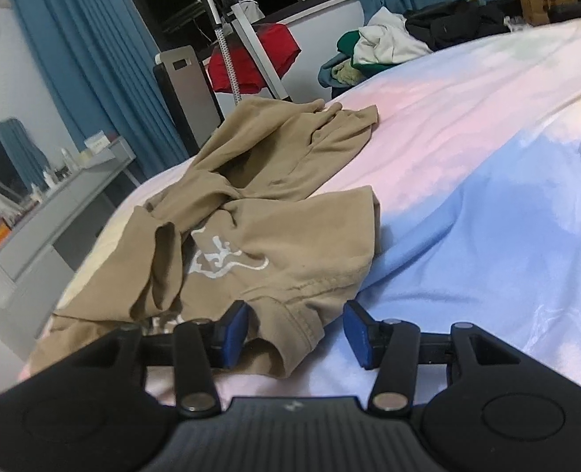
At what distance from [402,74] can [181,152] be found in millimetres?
1516

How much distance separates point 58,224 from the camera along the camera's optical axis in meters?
1.114

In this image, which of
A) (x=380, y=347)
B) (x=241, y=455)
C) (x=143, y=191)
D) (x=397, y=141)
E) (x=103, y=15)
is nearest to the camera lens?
(x=241, y=455)

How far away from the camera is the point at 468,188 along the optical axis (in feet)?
0.765

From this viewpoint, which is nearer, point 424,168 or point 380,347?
point 380,347

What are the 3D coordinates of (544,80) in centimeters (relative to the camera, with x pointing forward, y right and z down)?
(30.5, 34.4, -20.9)

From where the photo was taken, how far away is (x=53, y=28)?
1.256 m

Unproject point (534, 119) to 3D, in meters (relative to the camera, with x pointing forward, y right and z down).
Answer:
(0.260, 0.260, -0.122)

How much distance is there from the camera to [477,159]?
0.258 meters

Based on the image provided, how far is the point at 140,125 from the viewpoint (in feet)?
5.463

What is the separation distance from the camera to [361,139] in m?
0.383

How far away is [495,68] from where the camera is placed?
1.247ft

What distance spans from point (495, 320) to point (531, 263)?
4.8cm

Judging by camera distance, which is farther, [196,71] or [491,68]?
[196,71]

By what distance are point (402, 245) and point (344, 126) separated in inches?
9.21

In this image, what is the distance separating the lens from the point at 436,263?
195 millimetres

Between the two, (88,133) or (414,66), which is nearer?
(414,66)

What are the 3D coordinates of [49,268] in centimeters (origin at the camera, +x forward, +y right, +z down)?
(101.0, -93.0, 13.2)

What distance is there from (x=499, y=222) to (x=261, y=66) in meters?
1.028

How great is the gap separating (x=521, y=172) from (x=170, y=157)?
72.17 inches

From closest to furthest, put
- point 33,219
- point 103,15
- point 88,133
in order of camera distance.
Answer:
point 33,219 → point 103,15 → point 88,133

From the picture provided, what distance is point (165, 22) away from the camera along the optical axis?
5.417 feet

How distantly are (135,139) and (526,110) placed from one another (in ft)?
6.243
